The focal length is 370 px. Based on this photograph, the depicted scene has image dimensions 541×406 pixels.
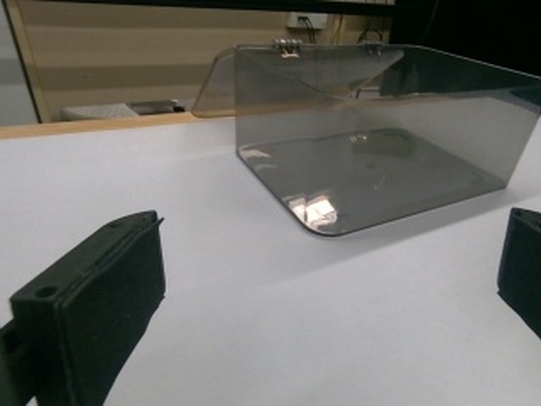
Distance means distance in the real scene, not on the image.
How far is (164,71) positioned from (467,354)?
1415mm

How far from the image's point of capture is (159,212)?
27.3cm

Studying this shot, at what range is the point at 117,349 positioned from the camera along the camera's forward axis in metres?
0.074

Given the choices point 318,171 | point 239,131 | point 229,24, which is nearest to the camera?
point 318,171

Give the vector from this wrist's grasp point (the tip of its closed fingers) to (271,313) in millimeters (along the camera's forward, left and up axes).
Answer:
(84, 16, -52)

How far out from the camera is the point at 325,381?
164 millimetres

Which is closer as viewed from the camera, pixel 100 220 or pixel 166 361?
pixel 166 361

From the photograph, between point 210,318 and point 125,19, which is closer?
point 210,318

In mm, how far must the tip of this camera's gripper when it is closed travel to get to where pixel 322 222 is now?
141

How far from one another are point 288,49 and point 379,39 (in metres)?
1.448

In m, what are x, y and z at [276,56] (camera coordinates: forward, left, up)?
(0.345, -0.006, 0.138)

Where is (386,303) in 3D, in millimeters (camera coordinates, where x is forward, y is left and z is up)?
(205, -66, -57)

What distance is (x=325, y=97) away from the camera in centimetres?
20.5

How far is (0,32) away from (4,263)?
1.199 metres

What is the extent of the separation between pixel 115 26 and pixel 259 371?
4.430 feet

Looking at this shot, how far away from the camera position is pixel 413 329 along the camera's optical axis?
0.190 meters

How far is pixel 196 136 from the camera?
15.72 inches

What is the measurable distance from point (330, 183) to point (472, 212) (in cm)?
14.5

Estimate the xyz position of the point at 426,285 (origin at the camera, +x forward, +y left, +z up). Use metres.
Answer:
(0.220, -0.097, -0.051)

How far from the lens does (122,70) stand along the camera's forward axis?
1317 mm

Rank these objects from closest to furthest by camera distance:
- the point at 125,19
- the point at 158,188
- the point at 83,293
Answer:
the point at 83,293 < the point at 158,188 < the point at 125,19

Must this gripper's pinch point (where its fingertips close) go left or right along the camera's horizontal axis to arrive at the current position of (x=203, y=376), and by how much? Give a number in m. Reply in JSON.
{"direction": "left", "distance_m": 0.046}

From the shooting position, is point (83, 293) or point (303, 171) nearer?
point (83, 293)

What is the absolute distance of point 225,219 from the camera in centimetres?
27.0

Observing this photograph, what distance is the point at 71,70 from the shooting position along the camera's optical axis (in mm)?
1248

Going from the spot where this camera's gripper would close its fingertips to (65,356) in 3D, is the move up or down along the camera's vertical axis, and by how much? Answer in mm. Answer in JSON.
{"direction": "down", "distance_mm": 17}

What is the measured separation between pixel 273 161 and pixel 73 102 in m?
1.264
